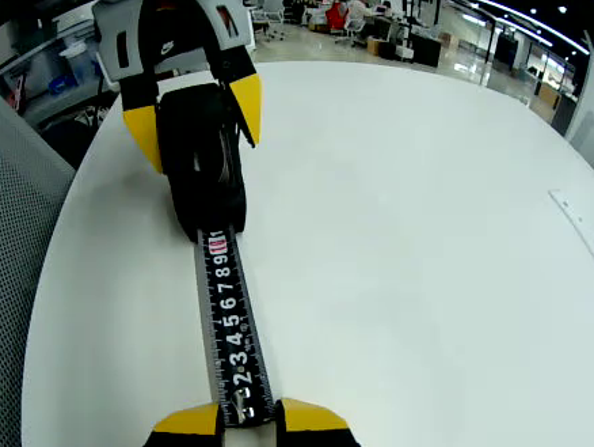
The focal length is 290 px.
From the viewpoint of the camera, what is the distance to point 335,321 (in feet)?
0.49

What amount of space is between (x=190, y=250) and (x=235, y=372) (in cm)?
9.0

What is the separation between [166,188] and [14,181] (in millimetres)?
162

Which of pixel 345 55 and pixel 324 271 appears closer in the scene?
pixel 324 271

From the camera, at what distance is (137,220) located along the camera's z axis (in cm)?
19.2

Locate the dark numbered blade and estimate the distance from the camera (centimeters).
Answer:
(225, 328), 12.8 centimeters

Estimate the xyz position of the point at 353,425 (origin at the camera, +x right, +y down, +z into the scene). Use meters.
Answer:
(0.031, 0.093, 0.110)

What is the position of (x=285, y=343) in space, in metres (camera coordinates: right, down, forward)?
(-0.005, 0.061, 0.138)

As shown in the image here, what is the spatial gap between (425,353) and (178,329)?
0.14 m

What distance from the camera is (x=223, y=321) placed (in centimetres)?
13.0

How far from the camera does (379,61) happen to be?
3.52 metres

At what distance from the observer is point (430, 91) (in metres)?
0.48

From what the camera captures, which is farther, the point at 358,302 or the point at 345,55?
the point at 345,55

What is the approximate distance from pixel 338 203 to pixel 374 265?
5.9 centimetres

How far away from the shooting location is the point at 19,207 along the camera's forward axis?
0.557 feet

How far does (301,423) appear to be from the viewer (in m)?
0.08

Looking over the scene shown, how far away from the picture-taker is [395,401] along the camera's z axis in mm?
119

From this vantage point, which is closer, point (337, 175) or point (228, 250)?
point (228, 250)
